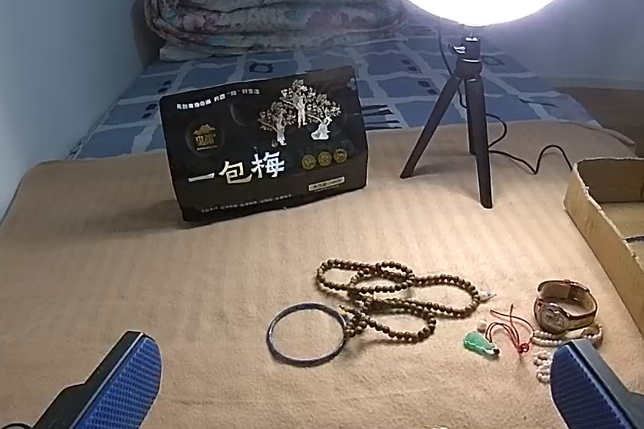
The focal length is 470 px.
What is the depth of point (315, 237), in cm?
52.1
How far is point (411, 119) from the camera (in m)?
0.82
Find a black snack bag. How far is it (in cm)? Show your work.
Position in the image: (253, 145)
Endpoints: (168, 160), (364, 126)
Span in pixels = sqrt((364 - 168)^2 + (160 - 126)^2) = 199 px
True span ≈ 23.6 cm
Depth = focal length * true span / span in pixels = 470 * 23.6 / 199 = 55.7 cm
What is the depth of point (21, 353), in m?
0.36
